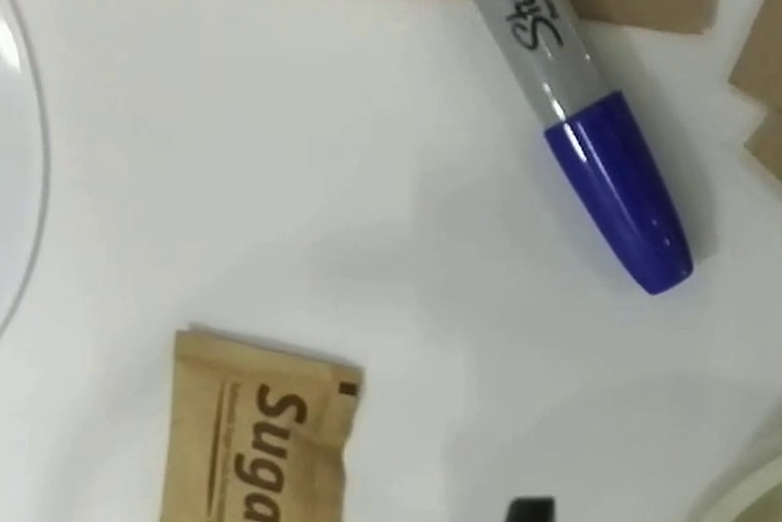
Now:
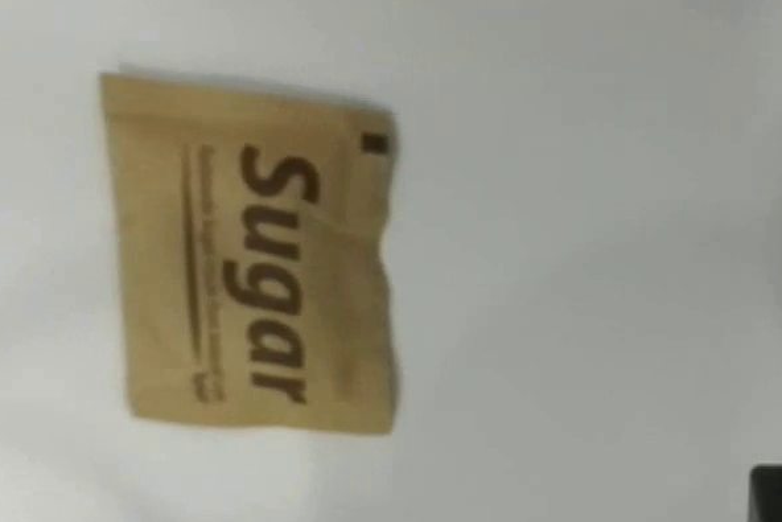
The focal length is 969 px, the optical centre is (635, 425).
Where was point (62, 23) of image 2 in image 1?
[156, 298]
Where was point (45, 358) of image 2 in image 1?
[109, 499]
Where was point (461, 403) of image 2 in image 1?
out of view
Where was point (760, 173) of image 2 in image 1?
[611, 433]
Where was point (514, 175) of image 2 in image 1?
[439, 417]
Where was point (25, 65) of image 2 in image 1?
[129, 320]
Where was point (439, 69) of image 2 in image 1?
[396, 347]
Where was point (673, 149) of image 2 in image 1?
[551, 412]
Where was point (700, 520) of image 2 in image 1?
out of view
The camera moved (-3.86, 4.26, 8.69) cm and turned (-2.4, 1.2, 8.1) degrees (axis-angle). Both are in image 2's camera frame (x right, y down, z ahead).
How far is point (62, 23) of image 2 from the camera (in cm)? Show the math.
In image 1: (156, 298)
Lens distortion: small
Corrected for the turn = (156, 298) rotated by (2.4, -1.2, -8.1) degrees = (112, 327)
Shift in y = 327 - 23 = 304 px
Pixels from centre = 327 - 425 = -98 px
Depth = (focal length · move down - pixels from centre · move ahead) / shift = (969 · 4.26 - (-98) · 8.69) / 304 = (4127.94 - (-851.62)) / 304 = 4979.56 / 304 = 16.4 cm
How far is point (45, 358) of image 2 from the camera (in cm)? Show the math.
In image 1: (109, 499)
Lens distortion: small
Corrected for the turn = (109, 499) rotated by (2.4, -1.2, -8.1) degrees = (98, 534)
Shift in y = 534 - 358 = 176 px
Pixels from centre = 534 - 425 = 109 px
Depth = (focal length · move down - pixels from centre · move ahead) / shift = (969 · 4.26 - 109 · 8.69) / 176 = (4127.94 - 947.21) / 176 = 3180.73 / 176 = 18.1 cm
